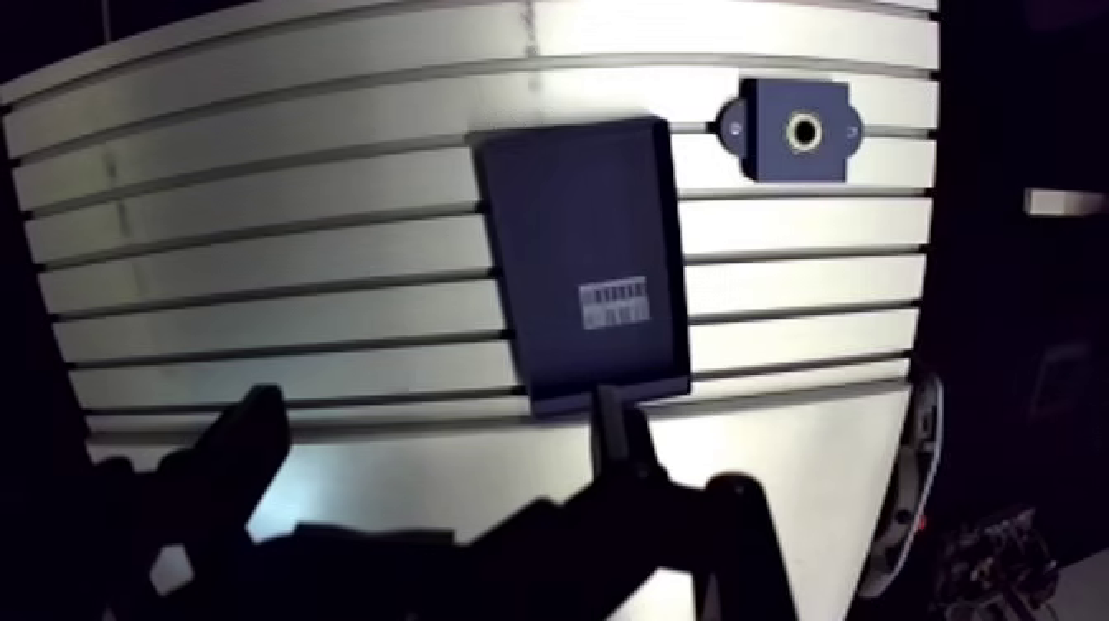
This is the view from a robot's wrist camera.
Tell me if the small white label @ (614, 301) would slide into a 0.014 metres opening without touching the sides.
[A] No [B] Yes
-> A
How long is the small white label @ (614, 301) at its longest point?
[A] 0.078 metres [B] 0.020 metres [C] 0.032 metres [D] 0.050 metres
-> D
